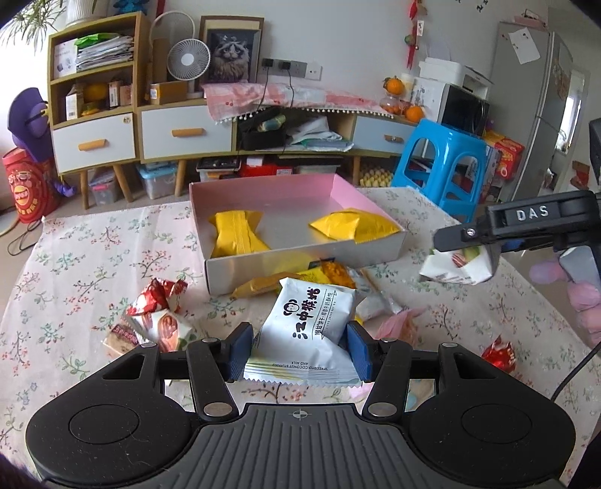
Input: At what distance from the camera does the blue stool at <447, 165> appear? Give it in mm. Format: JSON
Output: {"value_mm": 1002}
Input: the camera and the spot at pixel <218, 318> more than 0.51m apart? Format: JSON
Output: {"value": false}
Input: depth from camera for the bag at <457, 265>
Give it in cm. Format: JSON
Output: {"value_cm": 20}
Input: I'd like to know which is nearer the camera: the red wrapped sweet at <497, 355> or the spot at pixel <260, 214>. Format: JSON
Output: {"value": "red wrapped sweet at <497, 355>"}
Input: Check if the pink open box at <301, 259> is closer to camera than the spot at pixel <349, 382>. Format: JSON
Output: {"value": false}
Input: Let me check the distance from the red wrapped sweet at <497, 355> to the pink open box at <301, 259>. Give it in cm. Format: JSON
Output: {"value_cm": 23}
